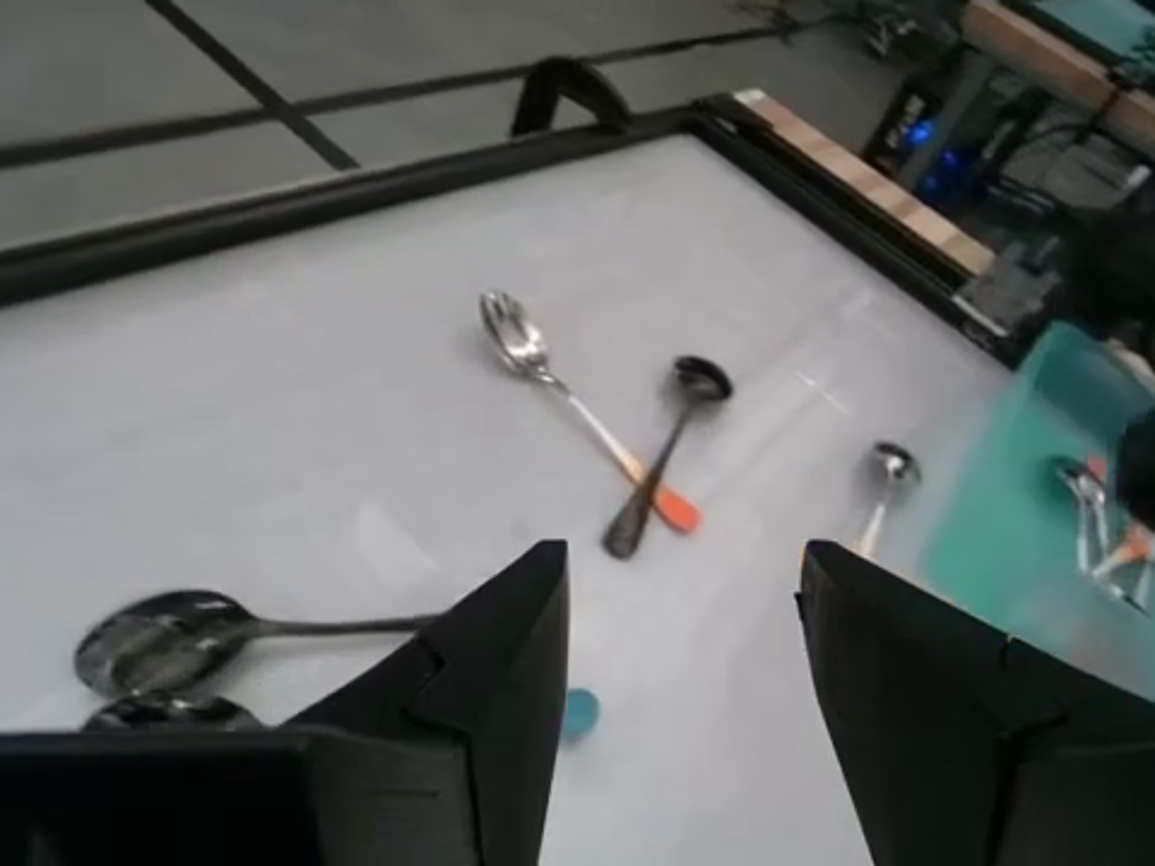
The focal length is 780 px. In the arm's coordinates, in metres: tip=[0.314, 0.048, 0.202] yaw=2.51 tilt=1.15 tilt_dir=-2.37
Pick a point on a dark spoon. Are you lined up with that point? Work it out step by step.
Dark spoon: pixel (629, 525)
Where the gripper would land if it went straight down: below the image
Error right in the image ≈ 0.070 m
Error up in the image ≈ 0.173 m
Image right, in the arm's axes = (cos(yaw), sin(yaw)) = (cos(2.51), sin(2.51)) = (-0.807, 0.590)
Image up, in the arm's axes = (-sin(yaw), cos(yaw)) = (-0.590, -0.807)
Move = error right × image right + error up × image up = 0.070 × (-0.807, 0.590) + 0.173 × (-0.590, -0.807) = (-0.159, -0.098) m
Goal = tip + move = (0.314, 0.048) + (-0.159, -0.098) = (0.155, -0.050) m
Distance to move = √((-0.159)² + (-0.098)²) = 0.187 m
Lined up (within 0.02 m)? 0.187 ≥ 0.02, so no
